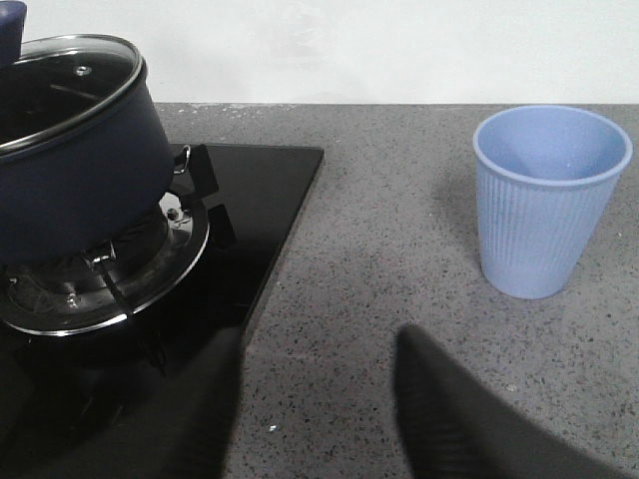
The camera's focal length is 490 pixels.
the pale blue ribbed cup at pixel (549,200) left/right of gripper = right
the pot at pixel (69,190) L-R distance from jaws = left by 14.9 cm
the pot at pixel (69,190) depth from viewpoint = 29.0 cm
